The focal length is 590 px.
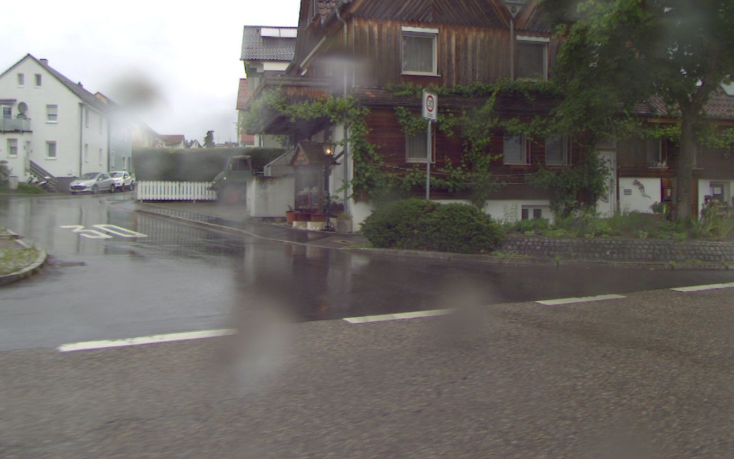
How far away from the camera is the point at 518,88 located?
18203 mm

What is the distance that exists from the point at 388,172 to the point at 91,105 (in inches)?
1578

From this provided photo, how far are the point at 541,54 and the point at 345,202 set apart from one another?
7747 millimetres

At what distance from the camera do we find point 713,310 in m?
8.00

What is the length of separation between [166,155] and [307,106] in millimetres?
12763

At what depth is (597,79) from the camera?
13.8m

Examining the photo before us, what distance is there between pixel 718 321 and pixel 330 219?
1127cm

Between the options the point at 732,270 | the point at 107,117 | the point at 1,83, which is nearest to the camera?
the point at 732,270

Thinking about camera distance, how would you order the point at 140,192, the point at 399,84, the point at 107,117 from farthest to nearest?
the point at 107,117 > the point at 140,192 > the point at 399,84

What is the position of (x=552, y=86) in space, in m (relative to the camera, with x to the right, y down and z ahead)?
(5.69, -4.24, 18.52)

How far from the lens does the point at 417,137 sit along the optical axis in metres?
17.8

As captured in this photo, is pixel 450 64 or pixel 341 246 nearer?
pixel 341 246

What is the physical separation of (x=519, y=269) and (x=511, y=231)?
874 mm

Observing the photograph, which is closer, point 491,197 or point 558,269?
point 558,269

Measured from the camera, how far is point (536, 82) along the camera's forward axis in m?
18.3

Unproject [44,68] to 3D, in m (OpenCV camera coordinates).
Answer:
(-24.87, -11.86, 43.26)

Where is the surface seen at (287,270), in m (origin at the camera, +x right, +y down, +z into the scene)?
(-2.59, 1.27, 19.30)

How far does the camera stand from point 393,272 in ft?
44.2

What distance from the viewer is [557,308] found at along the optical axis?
7.77m

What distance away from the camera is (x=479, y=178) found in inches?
699

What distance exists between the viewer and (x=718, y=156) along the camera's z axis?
21.0 meters

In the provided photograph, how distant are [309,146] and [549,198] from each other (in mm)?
7706

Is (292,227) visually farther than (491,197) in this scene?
No
